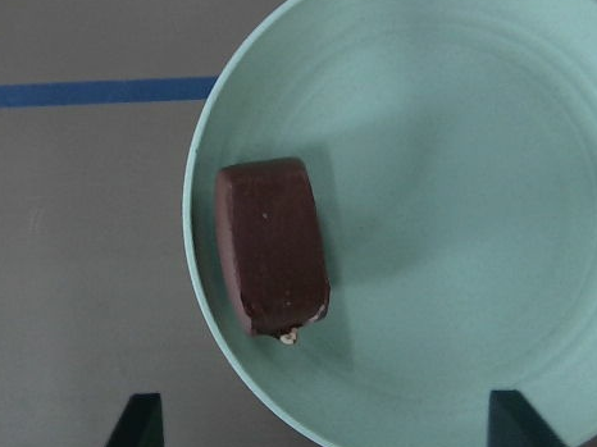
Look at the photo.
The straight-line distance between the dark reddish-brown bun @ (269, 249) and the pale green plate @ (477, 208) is 9.5 cm.
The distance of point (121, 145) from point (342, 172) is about 9.6 cm.
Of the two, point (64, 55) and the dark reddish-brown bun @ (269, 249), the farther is point (64, 55).
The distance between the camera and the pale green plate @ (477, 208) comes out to 25.0 cm.
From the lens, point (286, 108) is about 24.5 cm away.
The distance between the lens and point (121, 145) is 25.1 cm.
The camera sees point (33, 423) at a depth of 25.3 cm.
